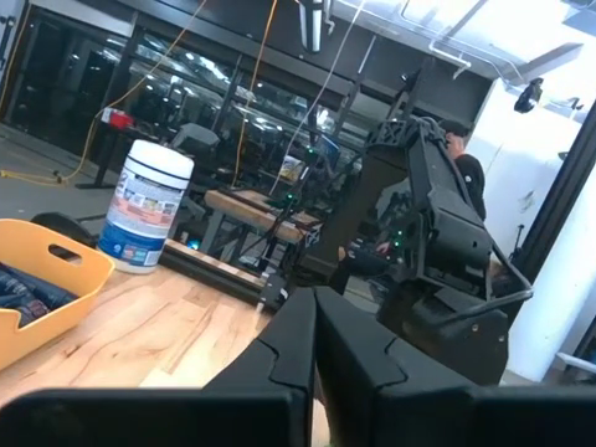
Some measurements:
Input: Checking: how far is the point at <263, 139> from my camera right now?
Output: 482.0 cm
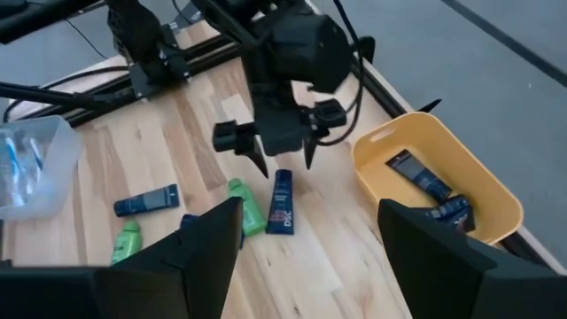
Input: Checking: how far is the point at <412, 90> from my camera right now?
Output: 166.2 cm
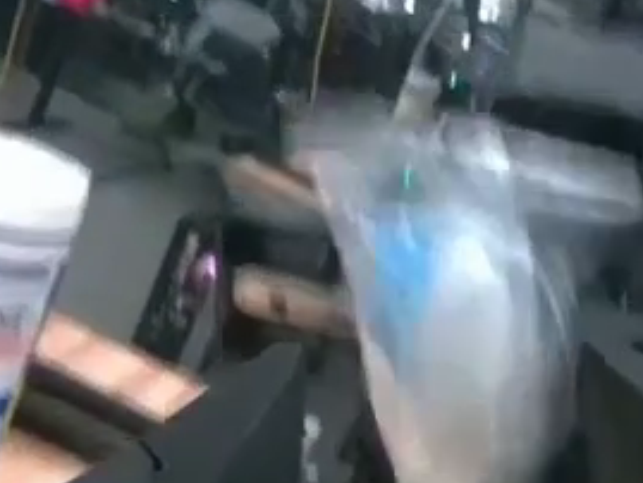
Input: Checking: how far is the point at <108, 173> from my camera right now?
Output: 453.3 cm
